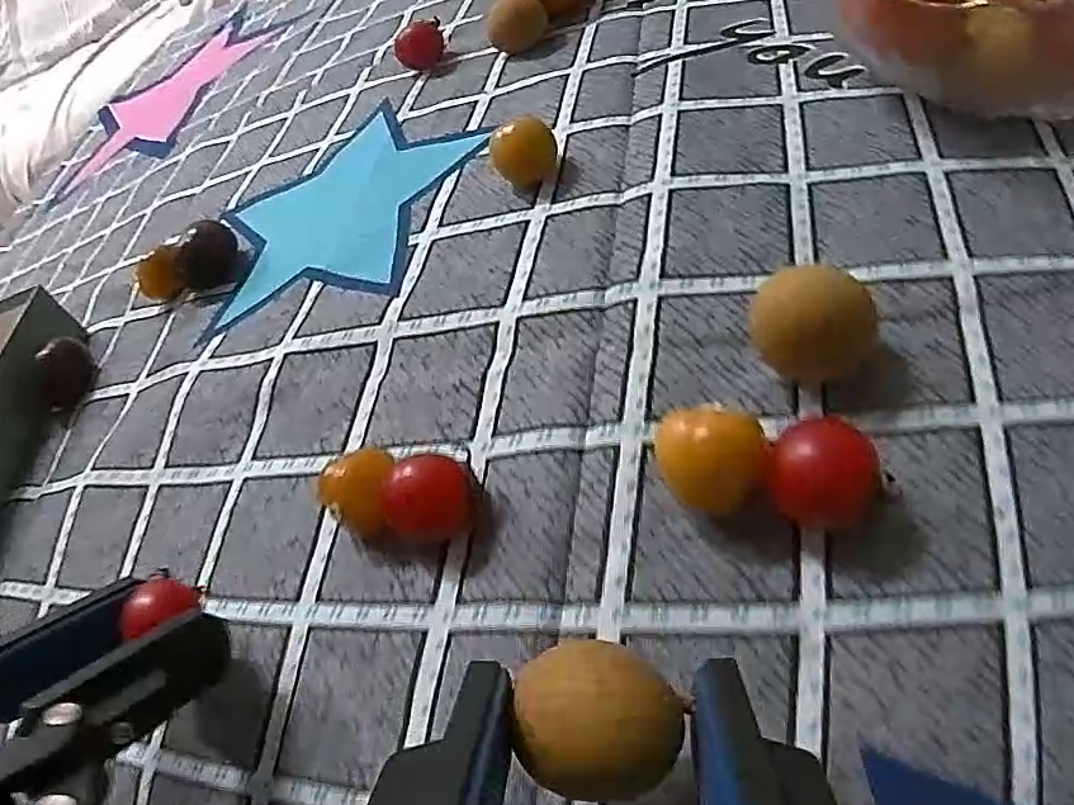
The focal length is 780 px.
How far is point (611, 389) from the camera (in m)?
0.18
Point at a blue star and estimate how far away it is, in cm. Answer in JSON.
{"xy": [337, 228], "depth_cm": 25.8}
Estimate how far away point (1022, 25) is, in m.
0.15
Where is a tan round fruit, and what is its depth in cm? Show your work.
Pixel: (599, 725)
Opposite edges: (514, 718), (684, 723)
Span in the image = sqrt((684 - 514)^2 + (723 - 718)^2) = 170 px
Actual span ≈ 2.4 cm
Distance from the camera = focal length * actual span / span in the image = 780 * 2.4 / 170 = 11.0 cm
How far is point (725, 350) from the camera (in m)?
0.18
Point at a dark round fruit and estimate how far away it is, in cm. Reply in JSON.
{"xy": [211, 251], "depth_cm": 26.0}
